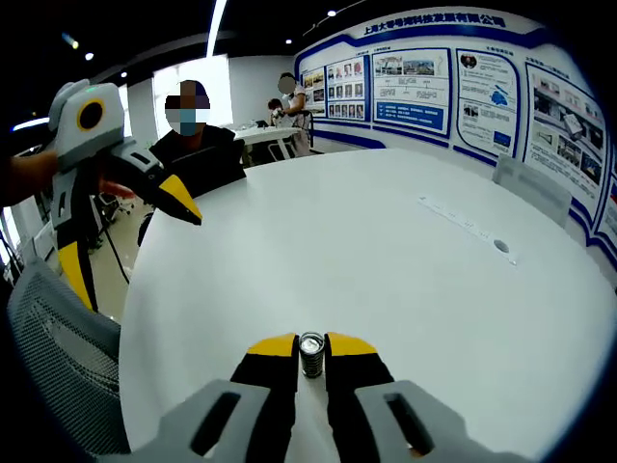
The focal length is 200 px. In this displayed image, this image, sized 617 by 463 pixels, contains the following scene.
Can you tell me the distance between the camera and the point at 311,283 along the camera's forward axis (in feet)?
0.750

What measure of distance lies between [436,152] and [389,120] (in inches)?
30.58

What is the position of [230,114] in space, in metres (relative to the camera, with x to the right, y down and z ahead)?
(-1.712, -2.617, 3.455)

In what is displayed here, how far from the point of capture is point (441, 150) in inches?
67.80

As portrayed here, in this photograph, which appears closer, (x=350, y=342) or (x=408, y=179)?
(x=350, y=342)

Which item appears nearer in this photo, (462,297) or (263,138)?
(462,297)

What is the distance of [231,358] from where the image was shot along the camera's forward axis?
0.152 meters

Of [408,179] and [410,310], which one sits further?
[408,179]

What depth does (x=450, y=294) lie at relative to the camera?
7.72 inches

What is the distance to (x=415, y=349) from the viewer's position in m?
0.151

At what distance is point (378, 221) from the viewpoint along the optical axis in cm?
33.4

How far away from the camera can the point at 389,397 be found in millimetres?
46

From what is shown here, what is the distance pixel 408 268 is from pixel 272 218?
0.237m

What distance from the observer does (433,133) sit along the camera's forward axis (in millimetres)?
1707

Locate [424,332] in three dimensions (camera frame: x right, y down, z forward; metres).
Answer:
(0.111, 0.093, 0.163)

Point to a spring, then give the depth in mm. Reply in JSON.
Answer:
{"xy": [312, 353], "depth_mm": 103}

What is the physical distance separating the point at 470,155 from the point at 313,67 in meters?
3.283

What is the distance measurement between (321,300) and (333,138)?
3.710 meters
